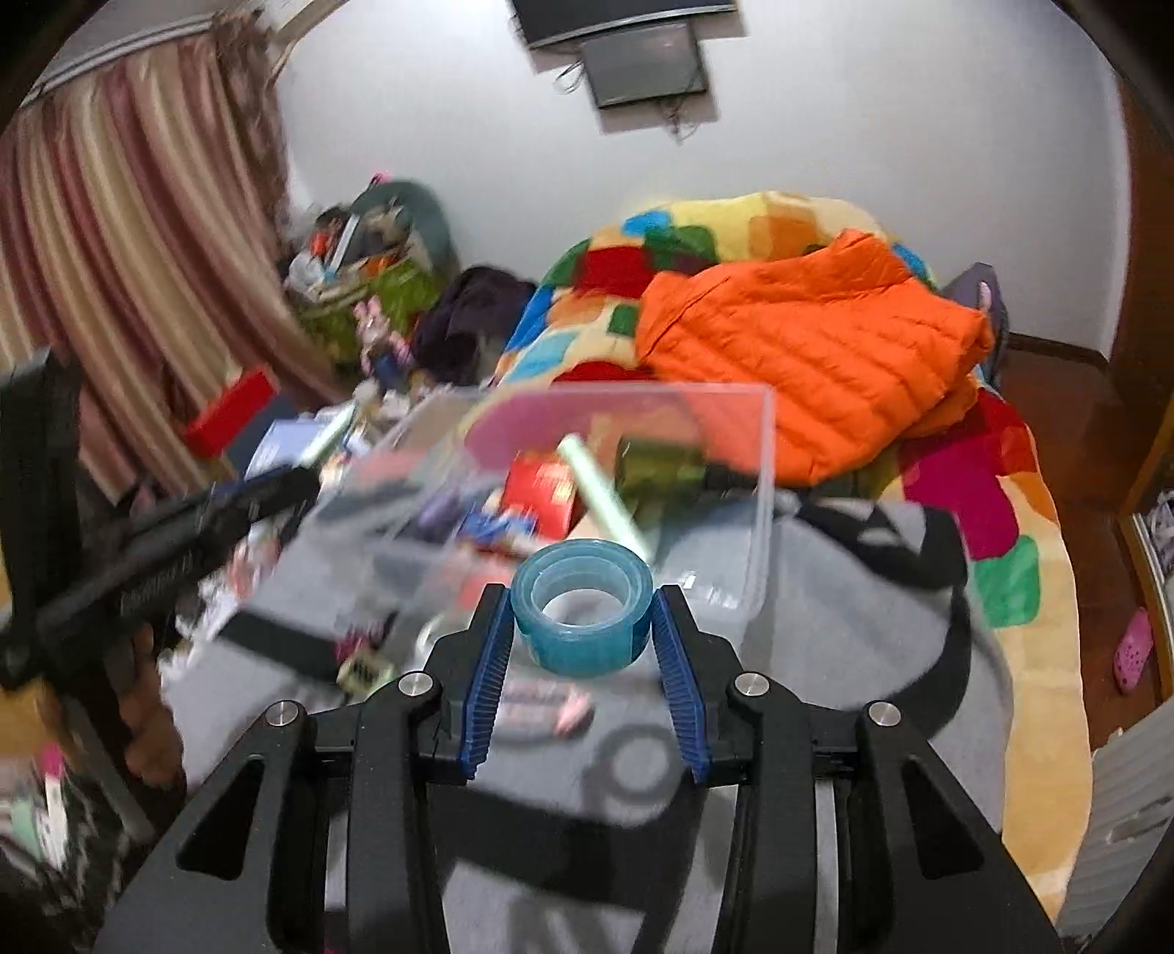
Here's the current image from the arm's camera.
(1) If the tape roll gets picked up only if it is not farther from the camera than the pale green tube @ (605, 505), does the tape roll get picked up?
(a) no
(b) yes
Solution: b
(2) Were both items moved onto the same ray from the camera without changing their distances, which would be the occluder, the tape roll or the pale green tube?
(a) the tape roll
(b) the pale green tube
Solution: a
